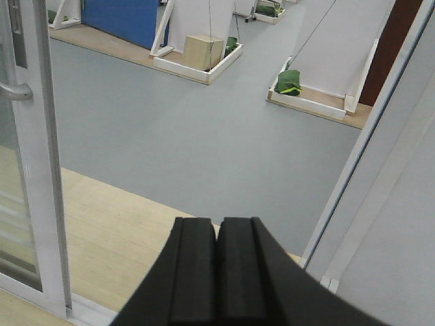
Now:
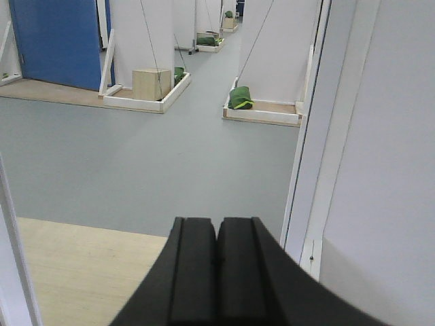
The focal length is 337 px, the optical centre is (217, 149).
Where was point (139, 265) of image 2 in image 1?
[162, 237]
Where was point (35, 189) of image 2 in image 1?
[79, 141]
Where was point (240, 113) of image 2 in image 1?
[286, 99]
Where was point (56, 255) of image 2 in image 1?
[90, 210]
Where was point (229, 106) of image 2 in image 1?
[275, 90]
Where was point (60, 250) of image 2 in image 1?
[93, 207]
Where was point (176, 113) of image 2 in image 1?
[221, 86]
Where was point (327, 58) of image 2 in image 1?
[387, 125]
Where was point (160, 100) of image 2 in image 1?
[207, 71]
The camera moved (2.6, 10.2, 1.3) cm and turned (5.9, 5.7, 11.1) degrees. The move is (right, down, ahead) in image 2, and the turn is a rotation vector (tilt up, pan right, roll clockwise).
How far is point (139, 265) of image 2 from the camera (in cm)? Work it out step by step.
In image 1: (162, 237)
Lens distortion: small
Corrected for the turn = (162, 237) rotated by (-5.9, -5.7, -11.1) degrees = (147, 290)
Parallax in y = 290 − 265 = 25 px
Pixels from centre = 290 − 149 = 141 px
Depth = (focal length × move down − pixels from centre × move ahead) ÷ parallax = (337 × 10.2 − 141 × 1.3) ÷ 25 = (3437.4 − 183.3) ÷ 25 = 3254.1 ÷ 25 = 130.2 cm
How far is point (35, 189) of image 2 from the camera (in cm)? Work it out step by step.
In image 1: (79, 141)
Lens distortion: small
Corrected for the turn = (79, 141) rotated by (-5.9, -5.7, -11.1) degrees = (42, 208)
Parallax in y = 208 − 189 = 19 px
Pixels from centre = 208 − 149 = 59 px
Depth = (focal length × move down − pixels from centre × move ahead) ÷ parallax = (337 × 10.2 − 59 × 1.3) ÷ 19 = (3437.4 − 76.7) ÷ 19 = 3360.7 ÷ 19 = 176.9 cm
